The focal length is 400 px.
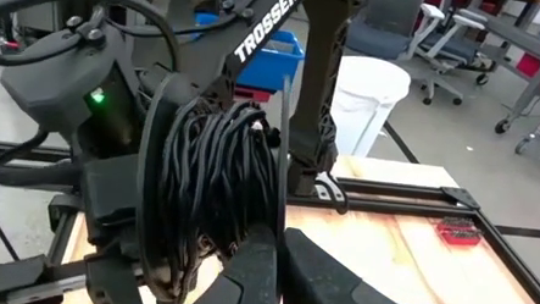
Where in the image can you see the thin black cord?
(213, 186)

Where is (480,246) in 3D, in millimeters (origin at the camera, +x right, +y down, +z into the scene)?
(384, 173, 739)

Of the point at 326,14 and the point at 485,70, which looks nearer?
the point at 326,14

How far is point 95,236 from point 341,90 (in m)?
1.639

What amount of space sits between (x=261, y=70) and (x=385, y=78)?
0.620 m

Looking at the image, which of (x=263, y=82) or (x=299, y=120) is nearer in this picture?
(x=299, y=120)

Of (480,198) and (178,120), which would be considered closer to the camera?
(178,120)

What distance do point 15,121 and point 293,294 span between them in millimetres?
2279

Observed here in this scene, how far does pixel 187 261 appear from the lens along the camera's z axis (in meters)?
0.123

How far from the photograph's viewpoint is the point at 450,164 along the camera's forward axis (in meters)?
2.764

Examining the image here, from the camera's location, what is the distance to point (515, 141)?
3.319 metres

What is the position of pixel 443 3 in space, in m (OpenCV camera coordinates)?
(1.384, -1.194, 3.347)

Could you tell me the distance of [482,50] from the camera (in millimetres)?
3775

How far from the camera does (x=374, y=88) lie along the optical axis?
71.14 inches

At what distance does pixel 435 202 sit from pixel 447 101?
10.598ft

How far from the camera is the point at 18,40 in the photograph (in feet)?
7.435

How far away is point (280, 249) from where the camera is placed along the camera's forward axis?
91 millimetres

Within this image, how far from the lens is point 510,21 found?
3757 mm
